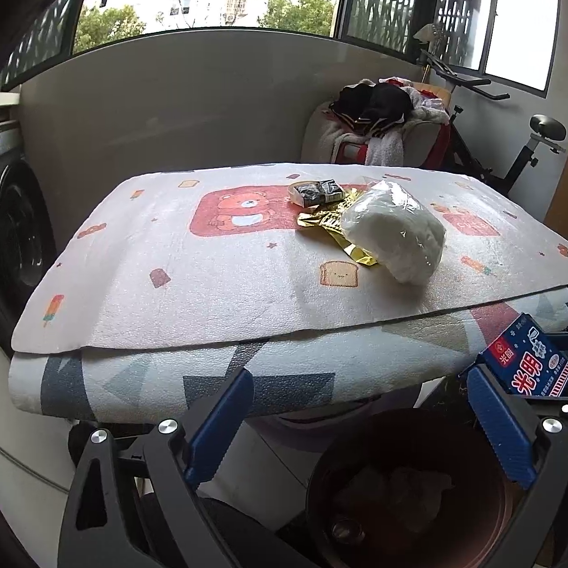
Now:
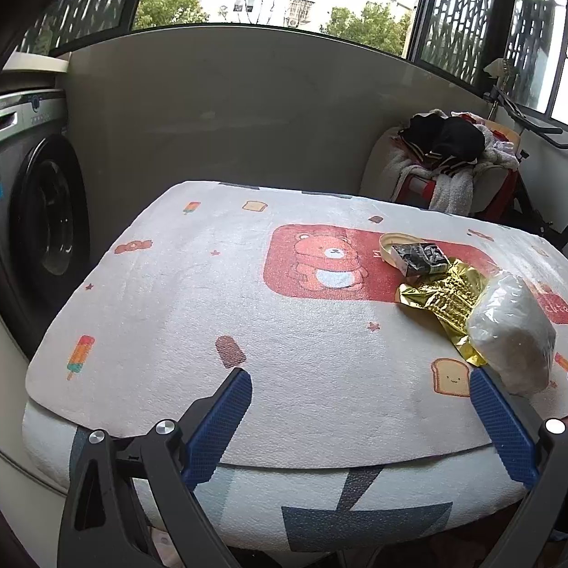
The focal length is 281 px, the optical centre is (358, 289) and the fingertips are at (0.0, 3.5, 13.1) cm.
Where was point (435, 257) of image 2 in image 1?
[332, 189]
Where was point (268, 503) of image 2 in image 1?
[174, 375]
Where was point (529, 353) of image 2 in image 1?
[400, 236]
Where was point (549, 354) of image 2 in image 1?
[432, 242]
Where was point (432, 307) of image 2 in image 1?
[324, 224]
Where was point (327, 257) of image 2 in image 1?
[243, 207]
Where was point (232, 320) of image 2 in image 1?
[163, 258]
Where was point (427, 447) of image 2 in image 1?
[306, 323]
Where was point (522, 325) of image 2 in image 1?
[386, 211]
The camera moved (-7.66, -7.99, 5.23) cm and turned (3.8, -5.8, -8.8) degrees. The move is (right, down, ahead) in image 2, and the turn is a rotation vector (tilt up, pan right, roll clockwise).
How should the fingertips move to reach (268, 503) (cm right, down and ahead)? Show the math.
Same point in image 1: (174, 375)
Lens distortion: too large to triangulate
Depth ≈ 13.4 cm
Right of the camera ≈ -5.8 cm
Down from the camera ≈ 13.7 cm
Offset = (right, down, depth) - fingertips = (-5.8, 13.7, 13.4) - (0.0, 3.5, 13.1) = (-5.8, 10.2, 0.3) cm
If I closed now, would that point be between the fingertips? no
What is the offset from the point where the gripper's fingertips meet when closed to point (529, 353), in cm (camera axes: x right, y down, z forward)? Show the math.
Same point in image 1: (400, 236)
Lens distortion: too large to triangulate
Depth ≈ 20.6 cm
Right of the camera ≈ 14.8 cm
Down from the camera ≈ 5.6 cm
Offset = (right, down, depth) - fingertips = (14.8, 5.6, 20.6) - (0.0, 3.5, 13.1) = (14.8, 2.1, 7.5) cm
If I closed now, would that point be between the fingertips? no
